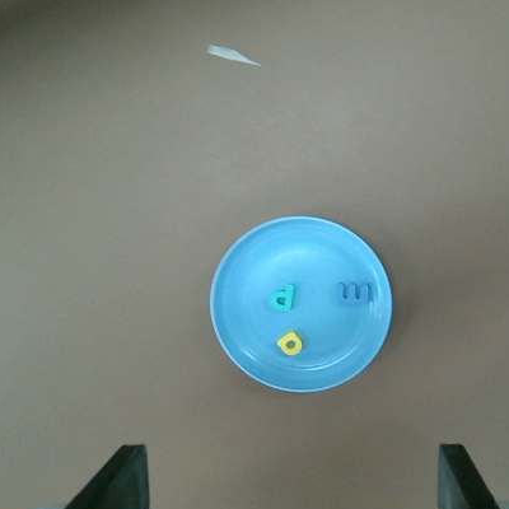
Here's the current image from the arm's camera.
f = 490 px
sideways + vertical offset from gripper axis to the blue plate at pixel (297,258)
2.2cm left, 3.9cm up
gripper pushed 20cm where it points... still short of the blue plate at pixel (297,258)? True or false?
true
